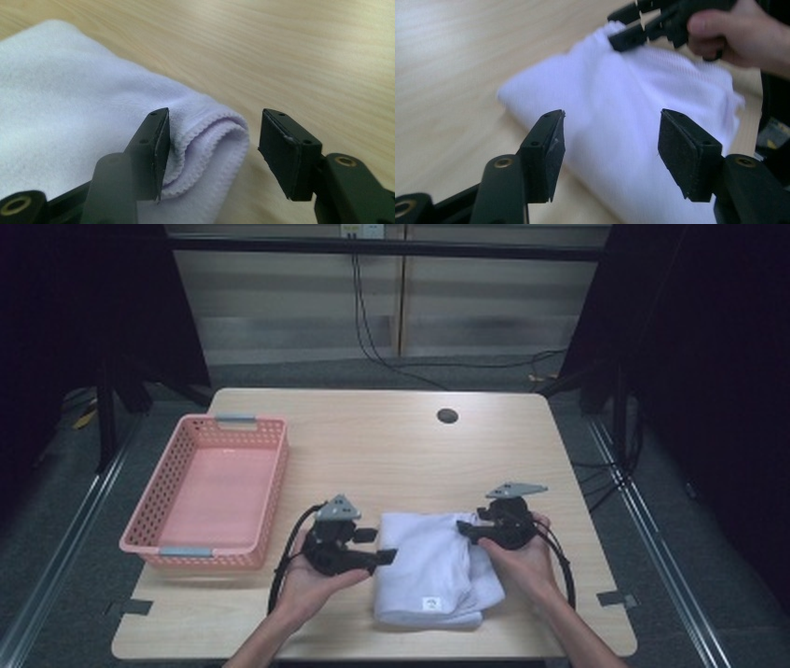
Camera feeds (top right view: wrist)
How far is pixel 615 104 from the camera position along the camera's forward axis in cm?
18.8

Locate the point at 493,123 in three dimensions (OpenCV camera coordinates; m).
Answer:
(-0.087, 0.009, 0.177)

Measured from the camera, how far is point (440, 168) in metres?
0.147

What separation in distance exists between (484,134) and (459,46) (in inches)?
4.38

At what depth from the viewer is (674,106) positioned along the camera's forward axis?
20.9cm

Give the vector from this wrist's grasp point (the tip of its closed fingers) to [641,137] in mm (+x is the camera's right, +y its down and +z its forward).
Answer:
(32, 14, 60)

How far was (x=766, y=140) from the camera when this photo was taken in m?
1.223

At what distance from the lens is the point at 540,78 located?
181 mm

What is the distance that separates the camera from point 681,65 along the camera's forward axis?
0.236 m

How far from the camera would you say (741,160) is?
0.219ft

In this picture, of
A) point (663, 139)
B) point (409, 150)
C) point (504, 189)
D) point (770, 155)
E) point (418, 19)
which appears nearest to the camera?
point (504, 189)

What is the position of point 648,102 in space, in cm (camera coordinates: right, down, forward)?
(5.7, -1.0, 20.4)

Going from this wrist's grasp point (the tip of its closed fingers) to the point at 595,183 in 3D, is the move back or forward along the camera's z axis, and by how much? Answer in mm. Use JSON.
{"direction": "forward", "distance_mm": 44}

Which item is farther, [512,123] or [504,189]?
[512,123]

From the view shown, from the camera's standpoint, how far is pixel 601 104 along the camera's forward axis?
18.5 cm

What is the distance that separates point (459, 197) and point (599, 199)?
12.0cm

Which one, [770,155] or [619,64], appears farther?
[770,155]

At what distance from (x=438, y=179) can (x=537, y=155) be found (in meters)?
0.122

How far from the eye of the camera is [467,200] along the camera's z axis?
61 mm

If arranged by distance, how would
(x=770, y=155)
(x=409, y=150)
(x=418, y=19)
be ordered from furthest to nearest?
(x=770, y=155), (x=418, y=19), (x=409, y=150)

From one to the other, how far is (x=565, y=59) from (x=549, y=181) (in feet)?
0.509

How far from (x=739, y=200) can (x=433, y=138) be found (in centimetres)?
19.3

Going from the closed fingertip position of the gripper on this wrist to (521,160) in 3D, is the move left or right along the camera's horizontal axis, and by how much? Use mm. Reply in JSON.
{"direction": "left", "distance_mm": 34}

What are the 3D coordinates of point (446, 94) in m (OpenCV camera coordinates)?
(-0.131, -0.016, 0.180)

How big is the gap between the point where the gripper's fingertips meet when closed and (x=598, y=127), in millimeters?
59

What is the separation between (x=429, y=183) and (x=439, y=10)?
20.5 cm

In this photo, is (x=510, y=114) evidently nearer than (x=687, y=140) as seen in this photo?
No
